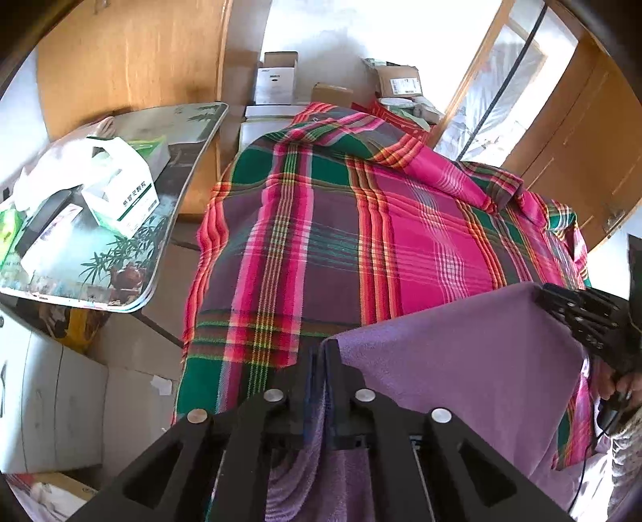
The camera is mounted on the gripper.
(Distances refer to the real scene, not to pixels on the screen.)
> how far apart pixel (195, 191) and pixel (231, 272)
33.1 inches.
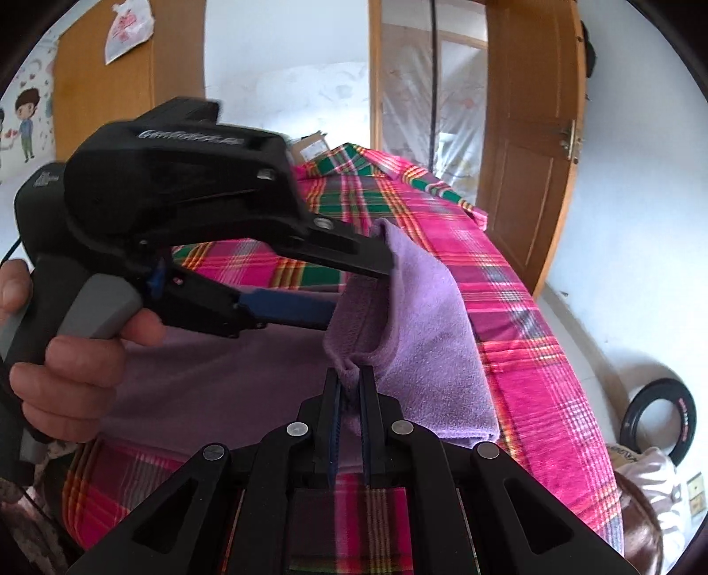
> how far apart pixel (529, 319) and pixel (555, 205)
41.5 inches.
